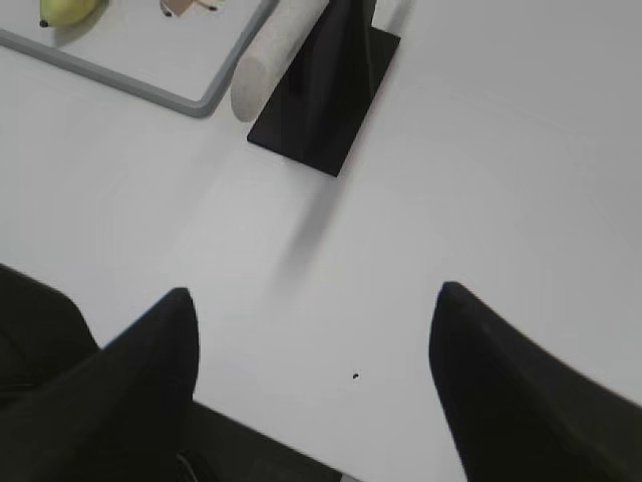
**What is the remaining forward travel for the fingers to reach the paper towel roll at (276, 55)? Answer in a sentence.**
The forward distance from the fingertips along the tool axis to the paper towel roll at (276, 55) is 151 millimetres.

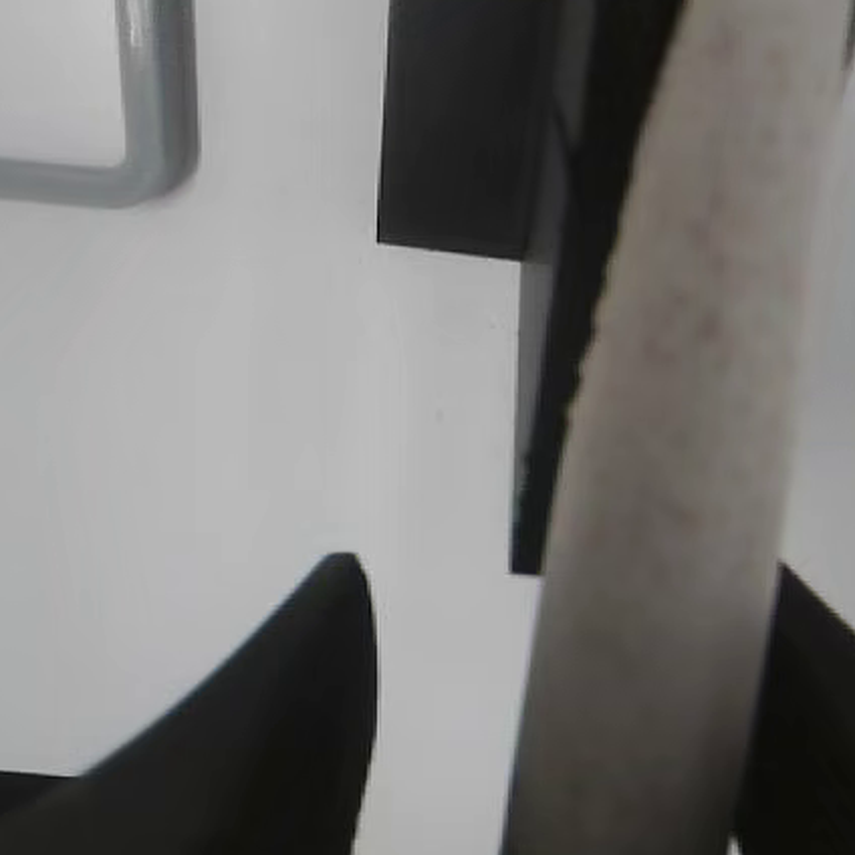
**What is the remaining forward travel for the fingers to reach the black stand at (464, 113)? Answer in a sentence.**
The forward distance from the fingertips along the tool axis to the black stand at (464, 113) is 96 millimetres.

